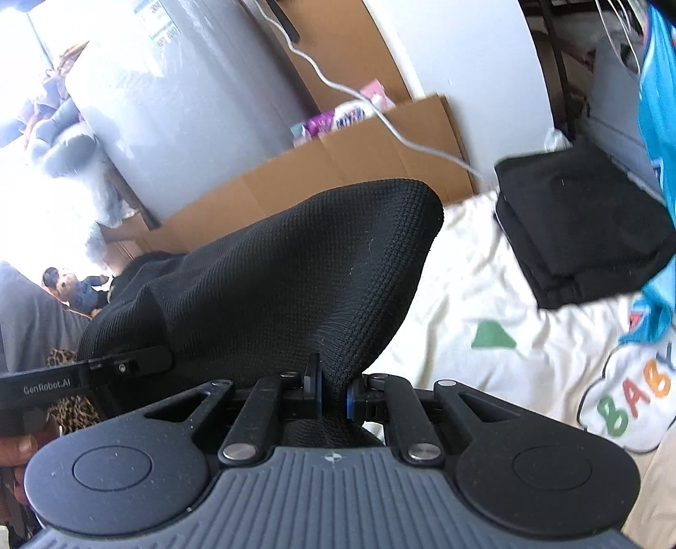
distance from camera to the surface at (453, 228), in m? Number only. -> 0.470
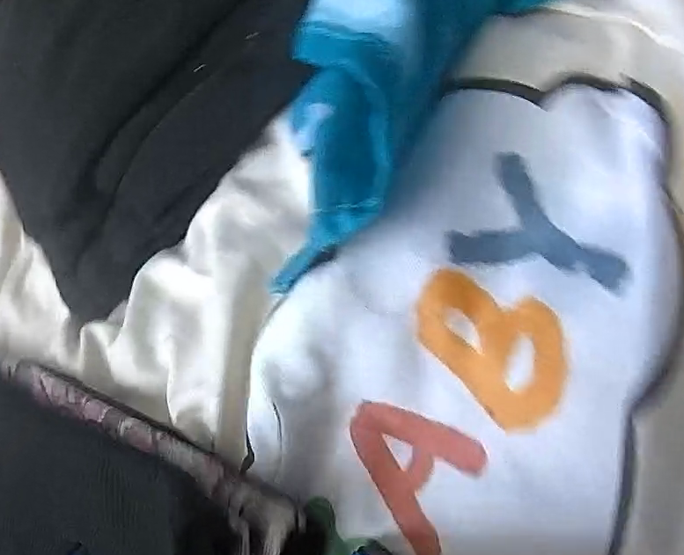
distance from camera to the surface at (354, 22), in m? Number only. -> 0.163
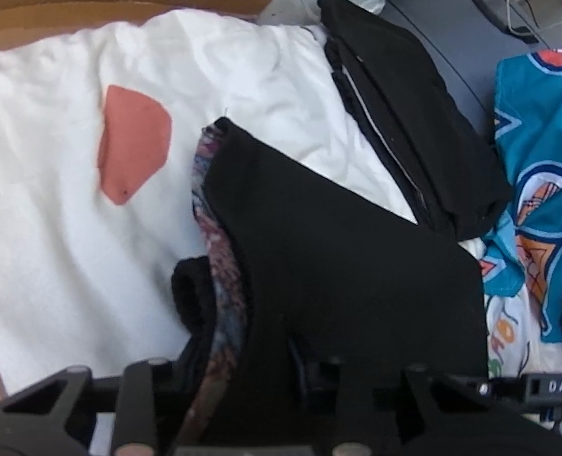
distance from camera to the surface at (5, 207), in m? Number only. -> 0.135
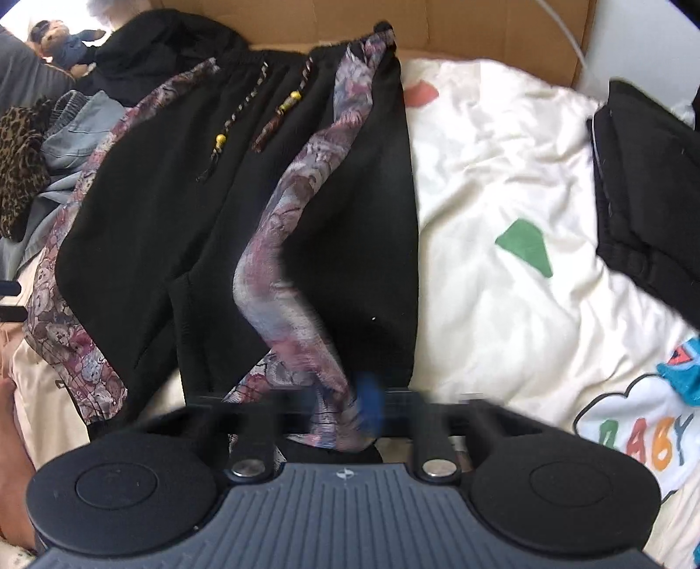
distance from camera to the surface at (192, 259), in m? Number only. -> 0.250
